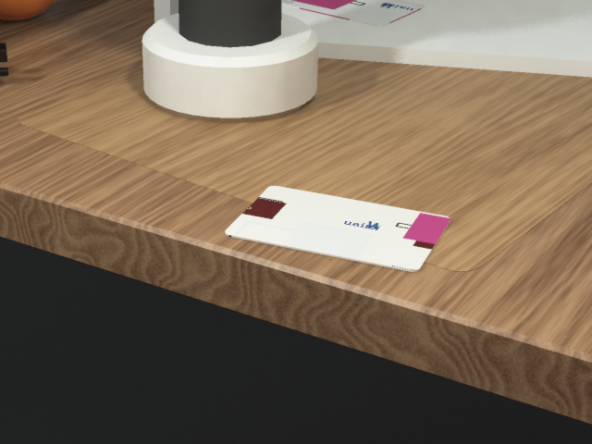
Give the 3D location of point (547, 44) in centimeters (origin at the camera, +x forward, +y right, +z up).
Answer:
(75.6, 14.7, 10.4)

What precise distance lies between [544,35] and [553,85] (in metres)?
0.061

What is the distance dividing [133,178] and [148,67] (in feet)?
0.314

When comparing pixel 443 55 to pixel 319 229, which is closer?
pixel 319 229

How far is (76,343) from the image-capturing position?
164.3cm

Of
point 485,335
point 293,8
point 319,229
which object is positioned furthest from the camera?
point 293,8

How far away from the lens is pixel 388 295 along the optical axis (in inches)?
19.90

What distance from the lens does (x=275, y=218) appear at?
0.562 meters

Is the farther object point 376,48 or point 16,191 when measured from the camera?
point 376,48

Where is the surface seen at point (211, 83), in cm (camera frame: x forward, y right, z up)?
(65.1, -4.3, 7.0)

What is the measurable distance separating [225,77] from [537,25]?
0.773 ft

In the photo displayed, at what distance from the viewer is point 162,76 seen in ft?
2.177

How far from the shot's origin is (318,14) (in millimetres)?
801

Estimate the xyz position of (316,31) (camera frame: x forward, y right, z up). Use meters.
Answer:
(0.770, 0.012, 0.113)

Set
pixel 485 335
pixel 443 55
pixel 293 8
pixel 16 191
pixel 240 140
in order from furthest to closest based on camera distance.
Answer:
pixel 293 8 > pixel 443 55 > pixel 240 140 > pixel 16 191 > pixel 485 335

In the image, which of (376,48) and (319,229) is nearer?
(319,229)

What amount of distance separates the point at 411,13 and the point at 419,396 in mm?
821

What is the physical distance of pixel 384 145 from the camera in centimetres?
63.9

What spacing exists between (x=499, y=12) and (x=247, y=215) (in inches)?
12.46

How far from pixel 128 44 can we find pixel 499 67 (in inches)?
8.64

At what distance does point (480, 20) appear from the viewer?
0.795 m

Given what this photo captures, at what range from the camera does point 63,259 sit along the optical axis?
6.055ft

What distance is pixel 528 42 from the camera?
760 mm
